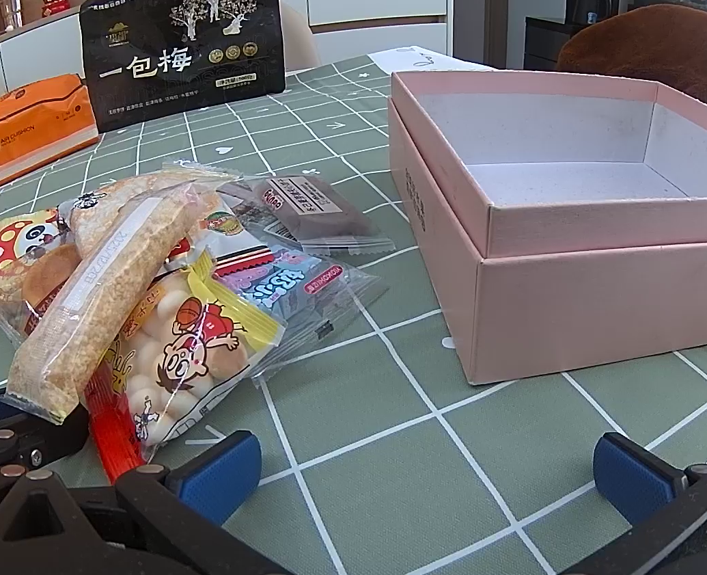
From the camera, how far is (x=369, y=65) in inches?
24.57

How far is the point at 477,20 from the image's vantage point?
2.894 m

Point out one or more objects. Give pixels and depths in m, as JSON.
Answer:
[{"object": "long crumbly bar", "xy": [98, 280], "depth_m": 0.169}, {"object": "cartoon child", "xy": [186, 349], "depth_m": 0.169}, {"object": "empty pink box", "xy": [658, 301], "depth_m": 0.160}, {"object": "blue-and-white packet", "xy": [289, 287], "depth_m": 0.206}]

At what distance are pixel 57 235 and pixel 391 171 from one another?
0.701 ft

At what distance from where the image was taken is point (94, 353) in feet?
0.513

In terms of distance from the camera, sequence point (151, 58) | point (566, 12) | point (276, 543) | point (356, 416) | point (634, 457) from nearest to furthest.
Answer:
point (634, 457) < point (276, 543) < point (356, 416) < point (151, 58) < point (566, 12)

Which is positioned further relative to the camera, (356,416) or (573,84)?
(573,84)

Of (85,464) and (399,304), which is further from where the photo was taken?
(399,304)

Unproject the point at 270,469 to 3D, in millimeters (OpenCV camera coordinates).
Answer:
(-27, 57, 153)

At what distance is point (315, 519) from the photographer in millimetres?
137

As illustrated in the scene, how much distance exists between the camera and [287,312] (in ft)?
0.675

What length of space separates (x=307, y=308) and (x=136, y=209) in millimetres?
85

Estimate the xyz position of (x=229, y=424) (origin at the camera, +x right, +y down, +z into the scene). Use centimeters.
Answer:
(-4.4, 4.7, 17.0)

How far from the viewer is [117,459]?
152 millimetres

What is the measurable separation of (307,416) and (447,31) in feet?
4.912

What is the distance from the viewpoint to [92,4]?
1.516 ft

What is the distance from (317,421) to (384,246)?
0.112 m

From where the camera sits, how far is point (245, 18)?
524 millimetres
